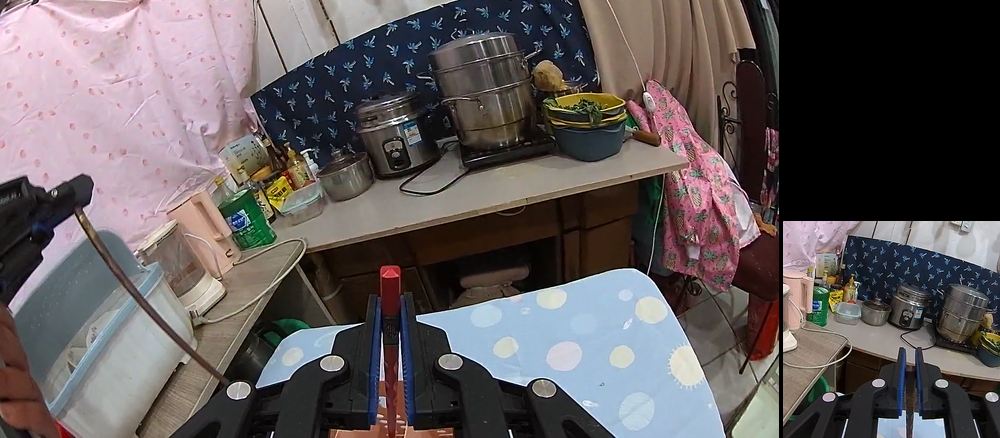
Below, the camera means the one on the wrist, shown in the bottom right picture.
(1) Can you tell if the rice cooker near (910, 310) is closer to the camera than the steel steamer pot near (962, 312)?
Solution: no
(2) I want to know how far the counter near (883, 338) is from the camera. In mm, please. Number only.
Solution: 873
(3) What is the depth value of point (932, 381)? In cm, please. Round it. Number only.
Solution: 8
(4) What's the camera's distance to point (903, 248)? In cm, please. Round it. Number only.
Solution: 107
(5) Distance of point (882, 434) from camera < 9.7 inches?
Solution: no
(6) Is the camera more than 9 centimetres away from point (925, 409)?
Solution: no
